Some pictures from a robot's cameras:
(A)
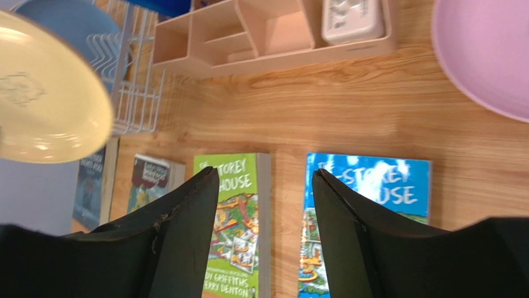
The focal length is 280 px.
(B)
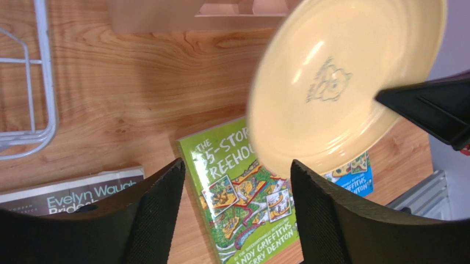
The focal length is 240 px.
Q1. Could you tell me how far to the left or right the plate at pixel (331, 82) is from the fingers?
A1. right: 8.3 centimeters

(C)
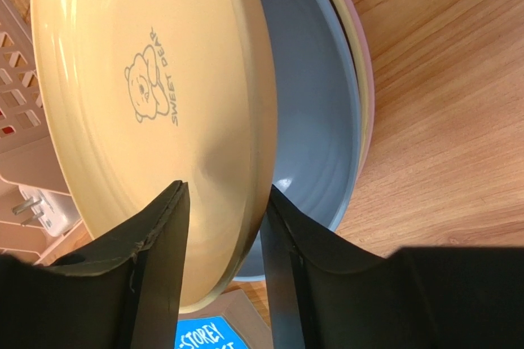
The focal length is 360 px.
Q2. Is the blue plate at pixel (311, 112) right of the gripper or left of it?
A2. right

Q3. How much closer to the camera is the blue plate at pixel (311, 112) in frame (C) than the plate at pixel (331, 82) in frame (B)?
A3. 4.3 centimeters

